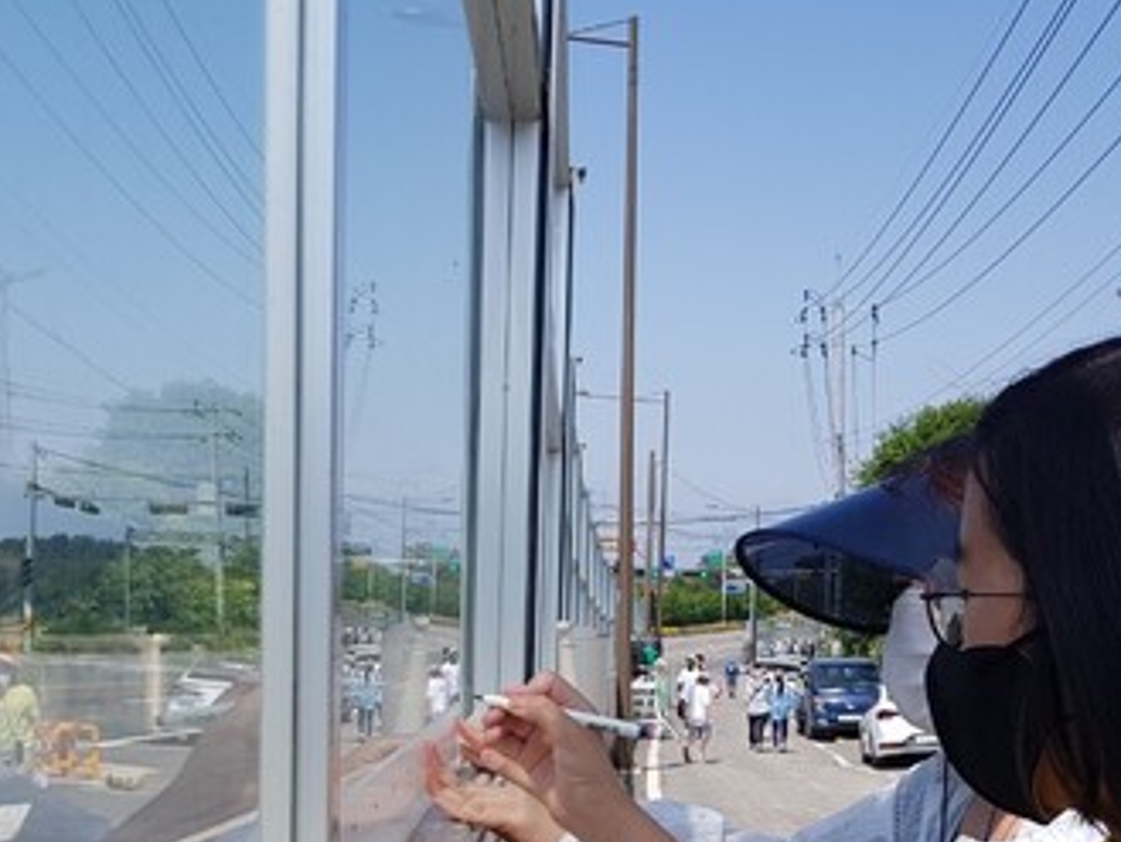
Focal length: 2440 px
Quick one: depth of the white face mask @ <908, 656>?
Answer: 1.94 meters.
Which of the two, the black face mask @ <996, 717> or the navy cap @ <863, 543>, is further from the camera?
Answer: The navy cap.
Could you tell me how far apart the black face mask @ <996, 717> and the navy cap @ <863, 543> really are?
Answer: 0.61 meters.
